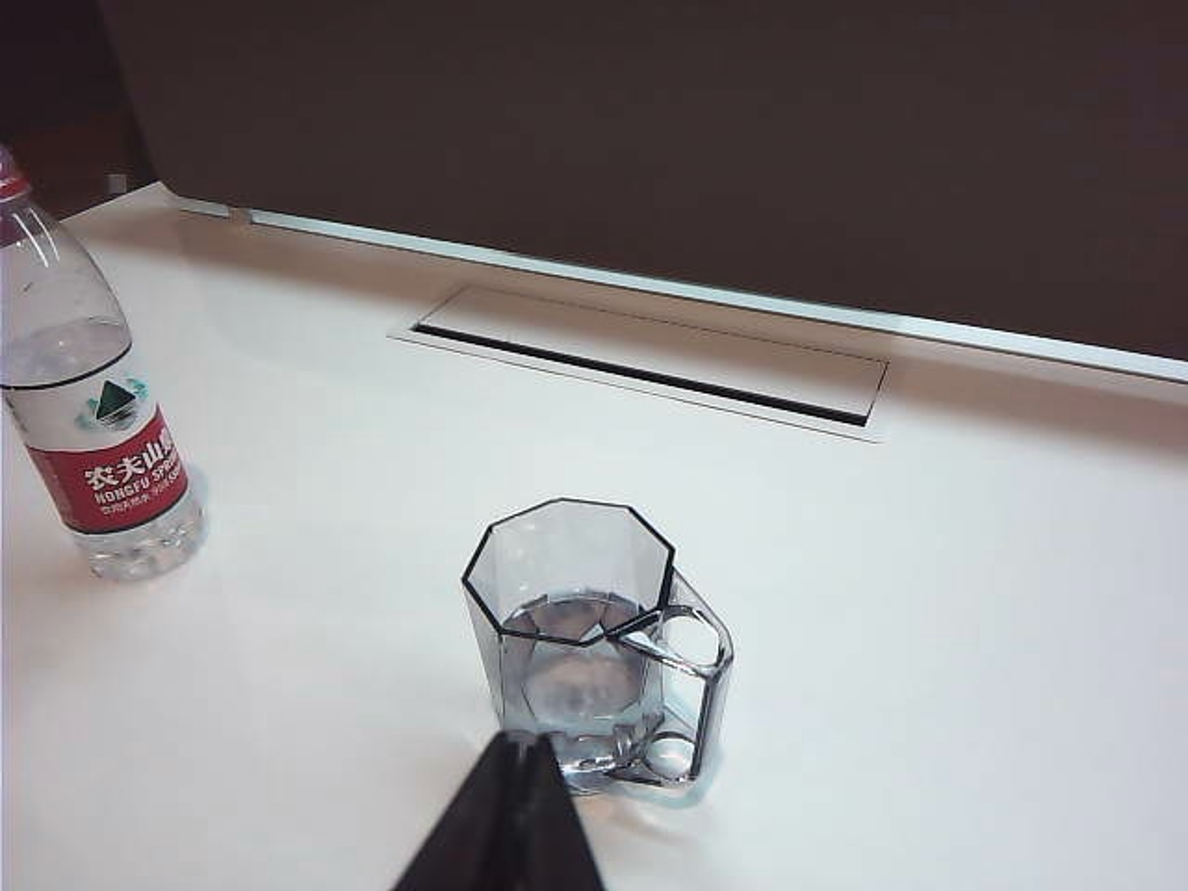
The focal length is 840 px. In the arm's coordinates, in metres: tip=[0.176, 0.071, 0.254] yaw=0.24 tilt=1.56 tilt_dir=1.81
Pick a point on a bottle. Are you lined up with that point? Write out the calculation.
Bottle: at (77, 388)
Going straight down, the gripper lands: below the image
Offset right in the image ≈ -0.245 m
Offset up in the image ≈ 0.285 m
Image right, in the arm's axes = (cos(yaw), sin(yaw)) = (cos(0.24), sin(0.24)) = (0.971, 0.238)
Image up, in the arm's axes = (-sin(yaw), cos(yaw)) = (-0.238, 0.971)
Move = offset right × image right + offset up × image up = -0.245 × (0.971, 0.238) + 0.285 × (-0.238, 0.971) = (-0.306, 0.218) m
Goal = tip + move = (0.176, 0.071) + (-0.306, 0.218) = (-0.130, 0.289) m
Length of the move = √((-0.306)² + 0.218²) = 0.376 m
Lined up (within 0.02 m)? 0.376 ≥ 0.02, so no
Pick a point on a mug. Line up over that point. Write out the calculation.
Mug: at (580, 594)
Going straight down, the gripper lands: below the image
Offset right in the image ≈ -0.006 m
Offset up in the image ≈ 0.222 m
Image right, in the arm's axes = (cos(yaw), sin(yaw)) = (cos(0.24), sin(0.24)) = (0.971, 0.238)
Image up, in the arm's axes = (-sin(yaw), cos(yaw)) = (-0.238, 0.971)
Move = offset right × image right + offset up × image up = -0.006 × (0.971, 0.238) + 0.222 × (-0.238, 0.971) = (-0.059, 0.214) m
Goal = tip + move = (0.176, 0.071) + (-0.059, 0.214) = (0.117, 0.285) m
Length of the move = √((-0.059)² + 0.214²) = 0.222 m
Lined up before the move (within 0.02 m)? 0.222 ≥ 0.02, so no
